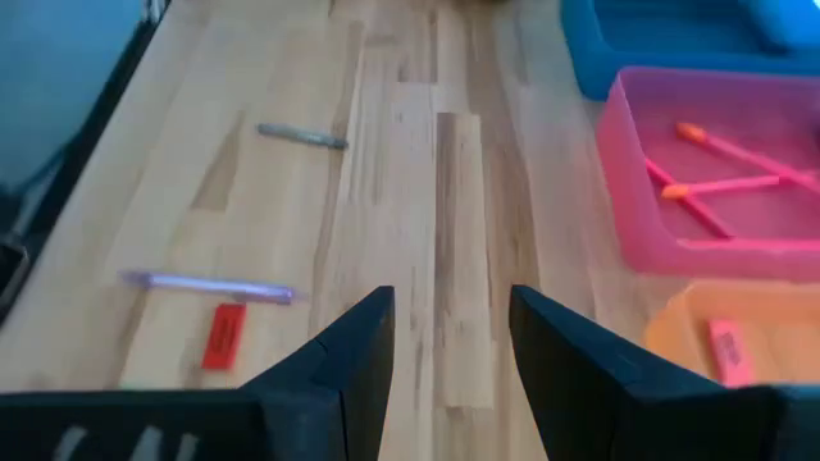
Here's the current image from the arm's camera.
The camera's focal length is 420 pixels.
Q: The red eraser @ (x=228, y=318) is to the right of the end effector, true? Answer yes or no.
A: no
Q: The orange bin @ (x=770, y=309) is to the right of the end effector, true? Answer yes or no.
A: yes
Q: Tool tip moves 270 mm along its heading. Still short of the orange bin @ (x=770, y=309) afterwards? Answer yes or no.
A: no
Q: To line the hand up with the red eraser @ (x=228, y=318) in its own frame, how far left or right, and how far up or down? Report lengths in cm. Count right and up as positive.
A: [-15.4, -11.4]
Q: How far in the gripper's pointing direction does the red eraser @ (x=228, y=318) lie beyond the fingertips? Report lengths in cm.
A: 17.2
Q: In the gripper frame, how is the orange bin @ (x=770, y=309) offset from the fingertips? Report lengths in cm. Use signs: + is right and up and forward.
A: [26.9, -11.7, 18.9]
